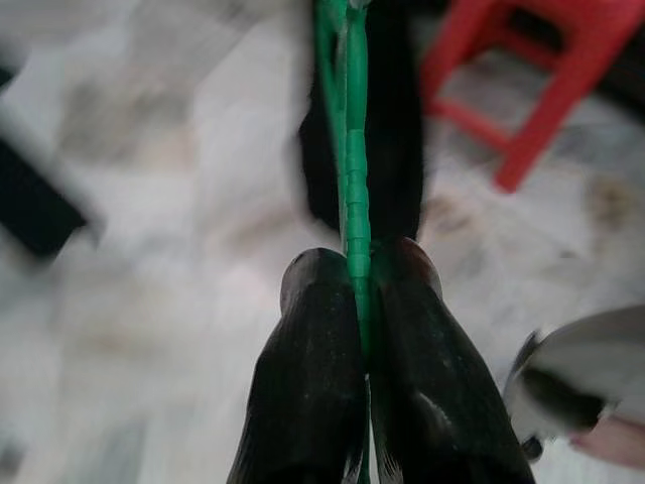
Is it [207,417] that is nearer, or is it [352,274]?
[352,274]

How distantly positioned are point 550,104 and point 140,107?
3.032 ft

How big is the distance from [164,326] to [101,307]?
0.14 m

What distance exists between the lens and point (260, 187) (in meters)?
0.92

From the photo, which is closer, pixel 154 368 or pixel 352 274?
pixel 352 274

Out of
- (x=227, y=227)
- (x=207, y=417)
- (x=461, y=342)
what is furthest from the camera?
(x=227, y=227)

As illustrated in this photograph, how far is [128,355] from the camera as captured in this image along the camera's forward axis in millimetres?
778

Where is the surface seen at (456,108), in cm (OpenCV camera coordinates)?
(29.1, -29.6, 90.7)

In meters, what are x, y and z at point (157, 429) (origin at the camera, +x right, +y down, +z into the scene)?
(-0.301, 0.337, 0.718)

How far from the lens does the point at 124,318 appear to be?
2.637ft

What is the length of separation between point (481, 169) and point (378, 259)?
1.01 meters

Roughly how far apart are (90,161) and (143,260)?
28.1 cm

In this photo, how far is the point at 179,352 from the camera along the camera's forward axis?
782mm

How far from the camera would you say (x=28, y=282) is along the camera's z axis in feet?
2.71

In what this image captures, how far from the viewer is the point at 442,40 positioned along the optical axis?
85.2 cm

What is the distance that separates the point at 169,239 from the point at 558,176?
0.95 meters

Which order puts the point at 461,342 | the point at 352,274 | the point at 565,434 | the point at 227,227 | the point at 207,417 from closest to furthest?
the point at 461,342
the point at 352,274
the point at 565,434
the point at 207,417
the point at 227,227

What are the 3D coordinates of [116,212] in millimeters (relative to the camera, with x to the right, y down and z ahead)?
(-456, -61, 876)

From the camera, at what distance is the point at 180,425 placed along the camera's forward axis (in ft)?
2.38

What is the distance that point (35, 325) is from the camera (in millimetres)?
797

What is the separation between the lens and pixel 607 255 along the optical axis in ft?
3.04

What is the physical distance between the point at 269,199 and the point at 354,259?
2.752ft

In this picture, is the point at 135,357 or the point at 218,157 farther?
the point at 218,157
